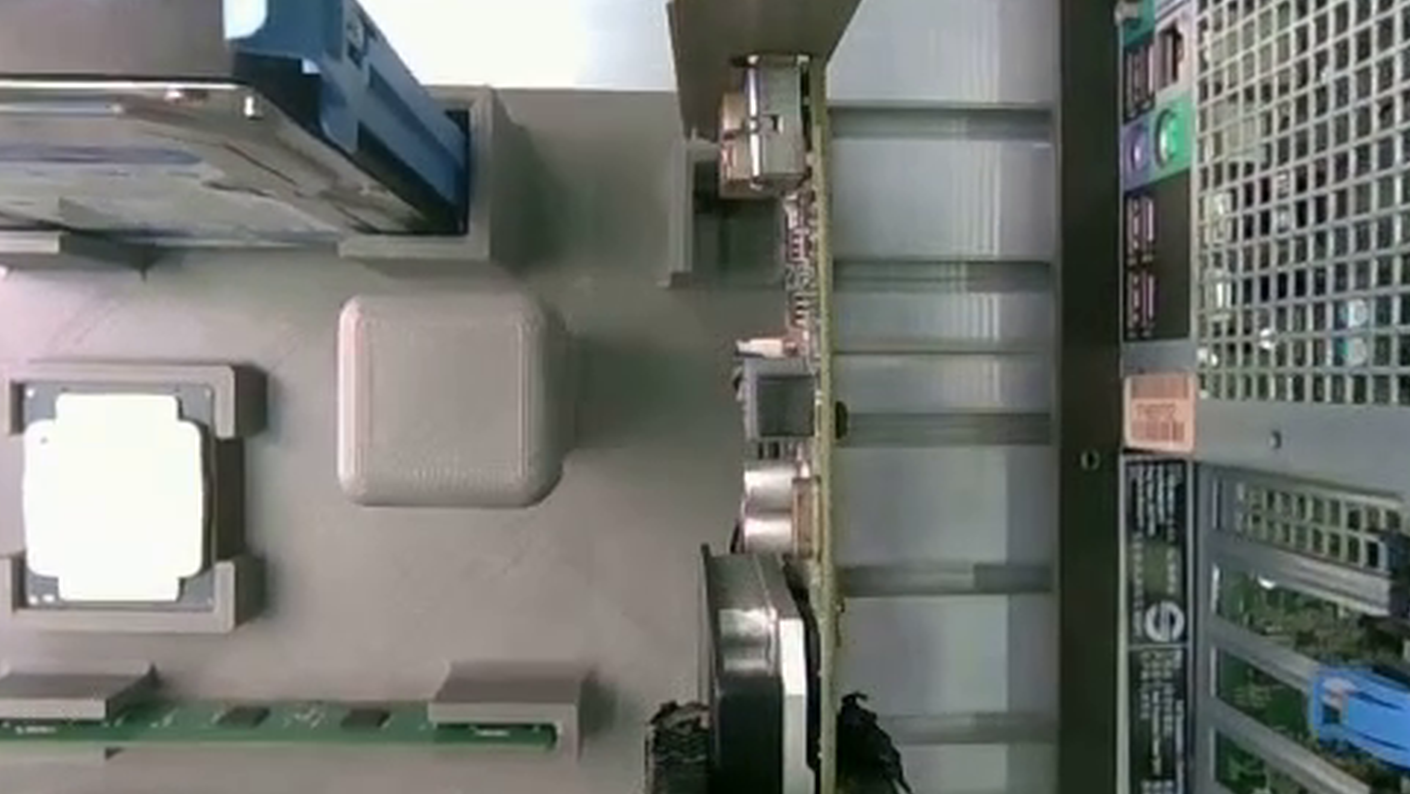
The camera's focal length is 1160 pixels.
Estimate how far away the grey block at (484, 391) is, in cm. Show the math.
Actual size ≈ 3.1 cm
Endpoints: (338, 391), (570, 391)
Apparent size = 570 − 338 = 232 px
Depth = focal length × actual size ÷ apparent size = 1160 × 3.1 ÷ 232 = 15.5 cm
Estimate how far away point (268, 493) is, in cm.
29.2
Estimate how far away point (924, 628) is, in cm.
30.5
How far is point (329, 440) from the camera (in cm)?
29.2
